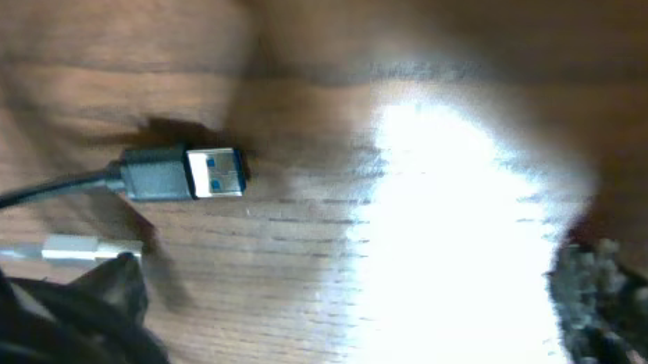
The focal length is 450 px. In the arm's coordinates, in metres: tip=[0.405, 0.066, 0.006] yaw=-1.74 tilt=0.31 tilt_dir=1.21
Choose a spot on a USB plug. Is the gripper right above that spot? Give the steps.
USB plug: pixel (213, 171)
Spot straight below the gripper: (366, 245)
Offset right in the picture ≈ -0.040 m
Offset up in the picture ≈ 0.015 m
Picture right, in the arm's axes = (cos(yaw), sin(yaw)) = (cos(-1.74), sin(-1.74)) = (-0.168, -0.986)
Picture up, in the arm's axes = (-sin(yaw), cos(yaw)) = (0.986, -0.168)
Move = offset right · picture right + offset up · picture up = -0.040 · (-0.168, -0.986) + 0.015 · (0.986, -0.168) = (0.022, 0.037) m
Goal = tip + move = (0.405, 0.066) + (0.022, 0.037) = (0.427, 0.103) m
Length of the move = √(0.022² + 0.037²) = 0.043 m
Lined up (within 0.02 m)? 0.043 ≥ 0.02, so no
